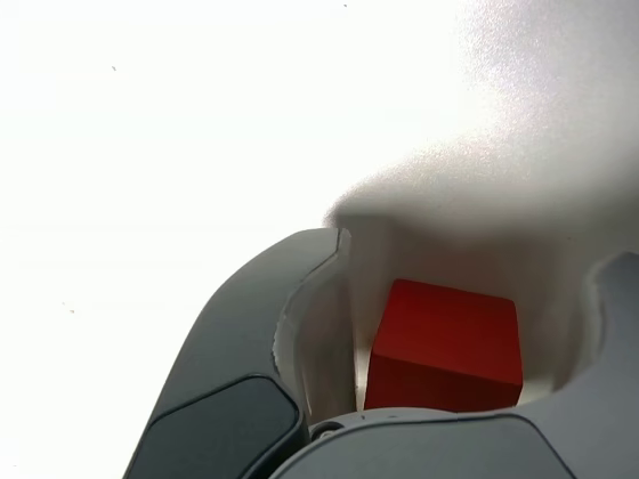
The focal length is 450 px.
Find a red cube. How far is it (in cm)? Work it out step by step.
Location: (445, 352)
Opposite edges: (374, 343), (519, 349)
Span in the image = √((519 - 374)² + (349 - 343)²) = 145 px
True span ≈ 4.1 cm
Depth = focal length × true span / span in the image = 450 × 4.1 / 145 = 12.7 cm
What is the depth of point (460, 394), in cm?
12.0
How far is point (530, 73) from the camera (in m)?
0.112
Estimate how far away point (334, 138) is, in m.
0.134
